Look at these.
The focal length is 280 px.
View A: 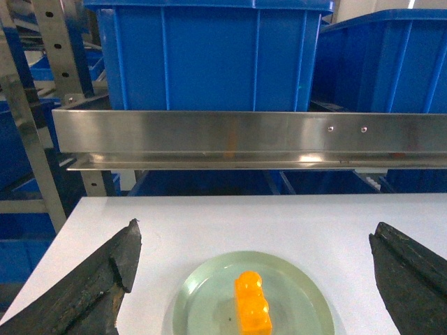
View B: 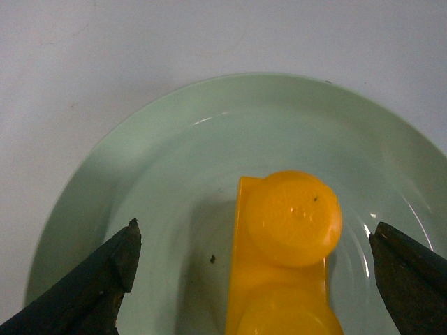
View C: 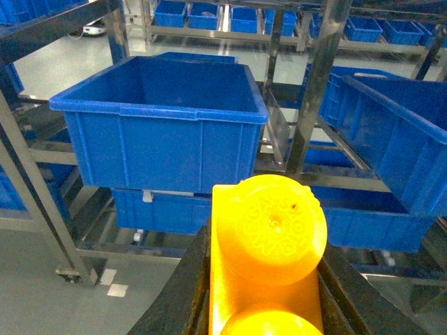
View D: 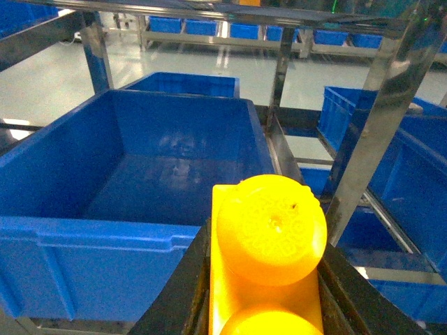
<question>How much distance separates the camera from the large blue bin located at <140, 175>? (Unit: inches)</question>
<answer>26.3 inches</answer>
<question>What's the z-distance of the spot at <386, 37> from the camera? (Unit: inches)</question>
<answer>10.8 inches</answer>
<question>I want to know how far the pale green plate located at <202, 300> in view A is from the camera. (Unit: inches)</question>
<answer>13.7 inches</answer>
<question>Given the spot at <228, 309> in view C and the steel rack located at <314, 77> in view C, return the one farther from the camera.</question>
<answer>the steel rack located at <314, 77> in view C</answer>
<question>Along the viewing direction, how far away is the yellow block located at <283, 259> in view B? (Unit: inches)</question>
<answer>3.0 inches</answer>
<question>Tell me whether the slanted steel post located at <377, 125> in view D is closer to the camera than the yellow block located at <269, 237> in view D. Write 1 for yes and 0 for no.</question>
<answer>0</answer>
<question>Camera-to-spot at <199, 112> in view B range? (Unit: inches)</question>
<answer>5.4 inches</answer>
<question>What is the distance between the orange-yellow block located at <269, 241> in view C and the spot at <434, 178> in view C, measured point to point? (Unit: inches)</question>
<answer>22.6 inches</answer>
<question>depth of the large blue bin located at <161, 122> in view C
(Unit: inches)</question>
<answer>18.6 inches</answer>
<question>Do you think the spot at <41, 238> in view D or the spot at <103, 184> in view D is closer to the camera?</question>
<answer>the spot at <41, 238> in view D</answer>
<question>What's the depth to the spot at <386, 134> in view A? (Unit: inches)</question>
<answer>18.6 inches</answer>
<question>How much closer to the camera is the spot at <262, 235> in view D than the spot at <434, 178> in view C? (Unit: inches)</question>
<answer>17.5 inches</answer>
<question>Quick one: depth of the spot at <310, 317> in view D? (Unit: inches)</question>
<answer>2.9 inches</answer>
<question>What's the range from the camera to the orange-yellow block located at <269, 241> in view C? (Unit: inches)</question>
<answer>2.7 inches</answer>
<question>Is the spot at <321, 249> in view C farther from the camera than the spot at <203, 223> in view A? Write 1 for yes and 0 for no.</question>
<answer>0</answer>
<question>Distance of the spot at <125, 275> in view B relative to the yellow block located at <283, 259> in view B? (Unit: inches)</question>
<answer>2.0 inches</answer>
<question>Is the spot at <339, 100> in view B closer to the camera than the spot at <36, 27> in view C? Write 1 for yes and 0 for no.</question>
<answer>1</answer>
